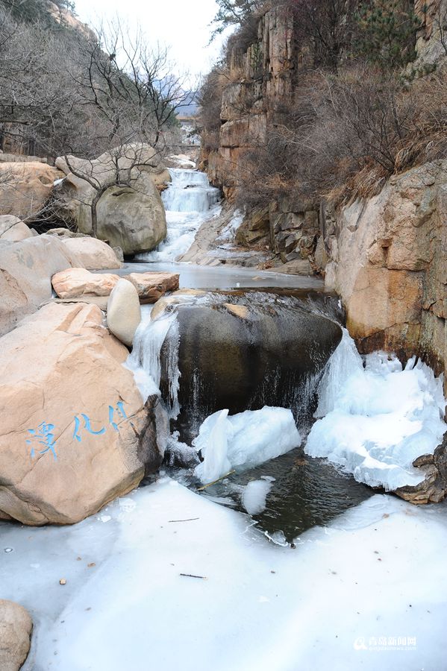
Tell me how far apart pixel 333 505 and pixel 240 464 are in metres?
0.99

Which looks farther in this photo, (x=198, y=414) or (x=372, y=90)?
(x=372, y=90)

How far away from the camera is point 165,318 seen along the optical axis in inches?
192

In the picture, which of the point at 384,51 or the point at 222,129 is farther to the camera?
the point at 222,129

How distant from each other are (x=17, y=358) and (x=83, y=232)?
30.8 ft

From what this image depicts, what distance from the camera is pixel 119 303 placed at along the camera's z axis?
4723mm

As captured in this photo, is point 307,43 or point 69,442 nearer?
point 69,442

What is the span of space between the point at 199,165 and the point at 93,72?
5240 mm

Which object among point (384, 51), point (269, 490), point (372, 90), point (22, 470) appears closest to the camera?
point (22, 470)

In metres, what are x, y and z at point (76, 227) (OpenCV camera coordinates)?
(-4.23, -3.12, 12.66)

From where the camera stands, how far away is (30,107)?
17.3ft

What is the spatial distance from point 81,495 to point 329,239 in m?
5.92

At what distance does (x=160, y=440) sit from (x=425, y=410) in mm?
2700

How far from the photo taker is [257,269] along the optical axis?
10609mm

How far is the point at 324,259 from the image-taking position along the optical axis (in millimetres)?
8992

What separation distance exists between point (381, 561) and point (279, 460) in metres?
1.52

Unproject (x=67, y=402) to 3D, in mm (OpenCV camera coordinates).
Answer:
(-1331, 576, 3756)

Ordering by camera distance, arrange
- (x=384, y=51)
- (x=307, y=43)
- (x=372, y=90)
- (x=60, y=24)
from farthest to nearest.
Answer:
(x=60, y=24) > (x=307, y=43) > (x=384, y=51) > (x=372, y=90)

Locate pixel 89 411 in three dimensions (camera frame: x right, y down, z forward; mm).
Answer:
(-1164, 660, 3836)

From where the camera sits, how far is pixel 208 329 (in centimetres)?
479

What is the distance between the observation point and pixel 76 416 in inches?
148

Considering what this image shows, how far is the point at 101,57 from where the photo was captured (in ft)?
48.0

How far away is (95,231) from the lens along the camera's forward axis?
12062mm
